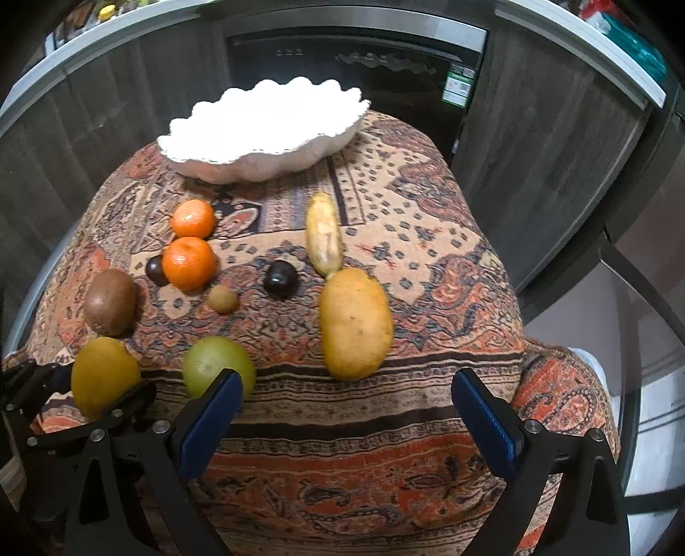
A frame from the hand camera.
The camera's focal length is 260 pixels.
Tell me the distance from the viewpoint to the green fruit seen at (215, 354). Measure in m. 0.139 metres from the camera.
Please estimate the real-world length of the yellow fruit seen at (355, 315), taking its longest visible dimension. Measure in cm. 7.4 centimetres.
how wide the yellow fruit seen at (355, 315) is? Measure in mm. Something like 46 millimetres.
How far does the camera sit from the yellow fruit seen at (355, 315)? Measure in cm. Its depth is about 16.5 centimetres.
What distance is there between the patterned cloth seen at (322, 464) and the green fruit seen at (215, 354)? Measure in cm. Around 9.6 centimetres, point to point.
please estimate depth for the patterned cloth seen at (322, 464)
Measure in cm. That's 14.3 centimetres.
